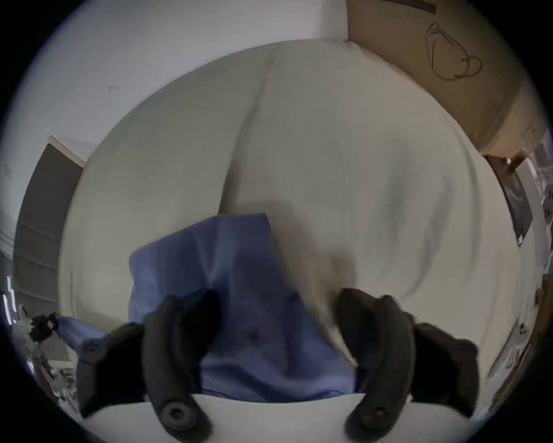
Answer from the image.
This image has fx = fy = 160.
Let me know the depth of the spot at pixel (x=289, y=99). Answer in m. 0.168 m
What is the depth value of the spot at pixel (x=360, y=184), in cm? 11.9 cm
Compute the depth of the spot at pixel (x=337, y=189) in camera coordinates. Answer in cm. 12.1 cm
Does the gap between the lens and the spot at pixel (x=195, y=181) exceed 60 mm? yes
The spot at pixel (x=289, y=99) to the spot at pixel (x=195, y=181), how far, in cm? 15.1 cm
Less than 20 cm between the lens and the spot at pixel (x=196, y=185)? yes
